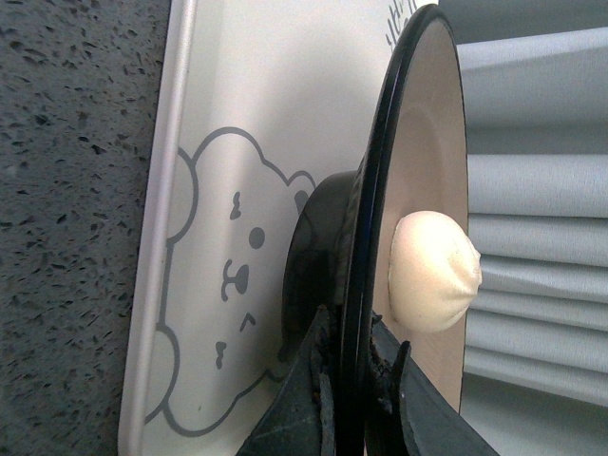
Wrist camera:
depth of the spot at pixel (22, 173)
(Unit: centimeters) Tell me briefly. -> Somewhere near 8.3 cm.
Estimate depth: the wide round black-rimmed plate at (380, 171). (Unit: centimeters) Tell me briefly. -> Around 7.7 cm.
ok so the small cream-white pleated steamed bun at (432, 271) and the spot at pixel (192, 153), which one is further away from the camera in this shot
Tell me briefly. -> The small cream-white pleated steamed bun at (432, 271).
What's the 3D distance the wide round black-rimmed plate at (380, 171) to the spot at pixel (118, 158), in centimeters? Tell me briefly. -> About 7.1 cm apart.
